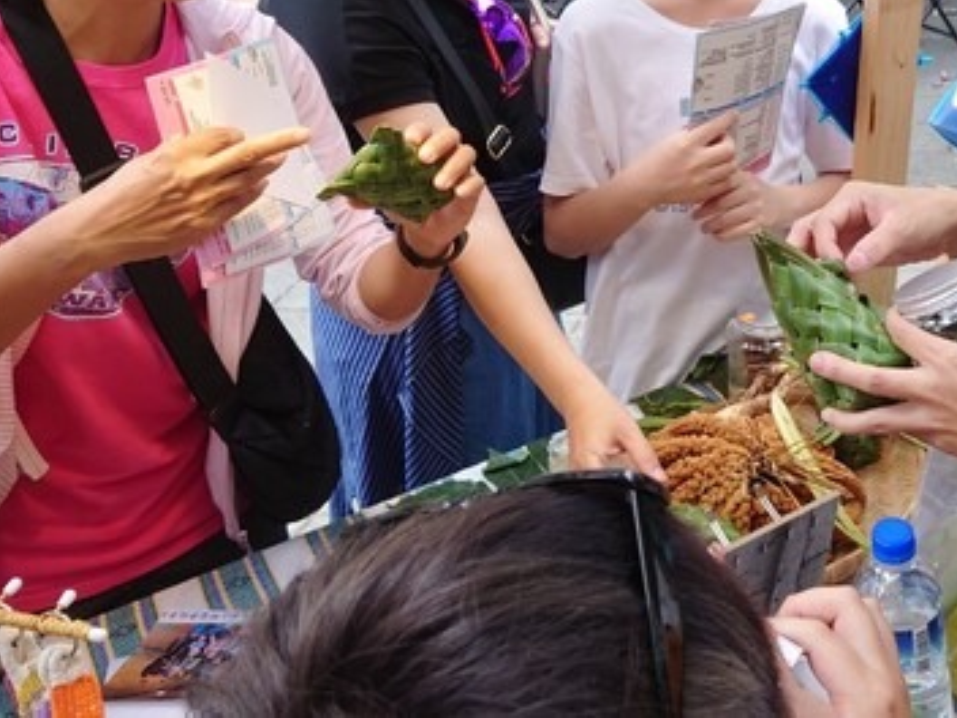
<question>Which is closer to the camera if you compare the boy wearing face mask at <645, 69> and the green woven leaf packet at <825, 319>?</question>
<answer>Looks like the green woven leaf packet.</answer>
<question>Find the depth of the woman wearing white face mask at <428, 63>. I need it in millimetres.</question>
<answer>Its depth is about 1744 millimetres.</answer>
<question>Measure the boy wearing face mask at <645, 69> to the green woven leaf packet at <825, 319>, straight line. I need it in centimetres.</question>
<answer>60.0 centimetres or so.</answer>
